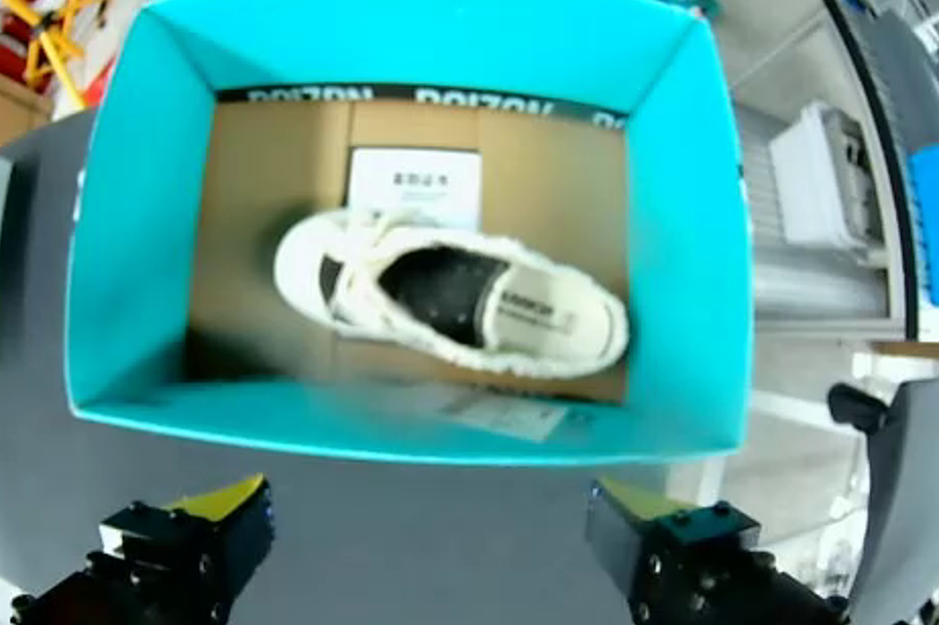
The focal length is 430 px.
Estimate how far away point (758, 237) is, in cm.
34.6
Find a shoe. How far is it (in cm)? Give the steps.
Pixel: (471, 300)
Opposite edges: (438, 354), (468, 233)
Span in pixels = sqrt((468 - 438)**2 + (354 - 233)**2) = 125 px
True span ~ 7.2 cm
Depth = focal length * true span / span in pixels = 430 * 7.2 / 125 = 24.8 cm
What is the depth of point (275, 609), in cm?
35.0
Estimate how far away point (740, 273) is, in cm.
19.8
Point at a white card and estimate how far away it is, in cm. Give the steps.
Pixel: (436, 184)
Opposite edges: (350, 183), (480, 191)
Span in pixels = sqrt((480 - 350)**2 + (191 - 183)**2) = 130 px
True span ~ 10.8 cm
Depth = focal length * true span / span in pixels = 430 * 10.8 / 130 = 35.7 cm
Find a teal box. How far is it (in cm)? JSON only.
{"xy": [652, 72], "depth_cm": 25.5}
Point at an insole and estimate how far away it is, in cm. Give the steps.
Pixel: (436, 281)
Opposite edges: (384, 271), (479, 301)
Span in pixels = sqrt((479 - 384)**2 + (301 - 271)**2) = 100 px
True span ~ 6.4 cm
Depth = focal length * true span / span in pixels = 430 * 6.4 / 100 = 27.5 cm
